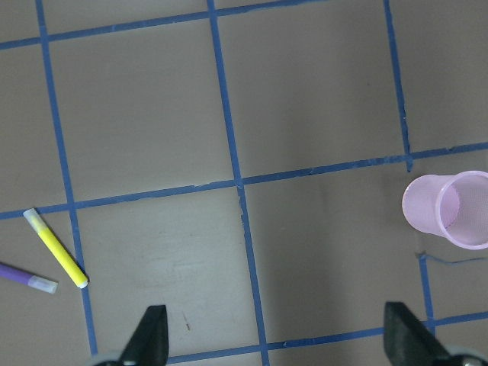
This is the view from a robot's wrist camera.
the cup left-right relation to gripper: Right.
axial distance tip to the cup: 32.5 cm.
